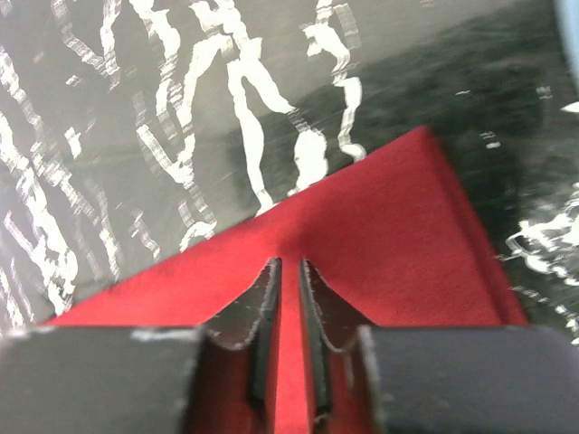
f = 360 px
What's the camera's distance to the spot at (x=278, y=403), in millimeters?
184 mm.

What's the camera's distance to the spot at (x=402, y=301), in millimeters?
139 mm.

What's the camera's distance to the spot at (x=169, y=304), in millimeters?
211 mm.

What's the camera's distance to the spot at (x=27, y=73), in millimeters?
218 mm.

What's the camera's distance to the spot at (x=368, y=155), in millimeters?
132 mm.

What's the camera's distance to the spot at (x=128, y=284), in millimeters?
230 mm.

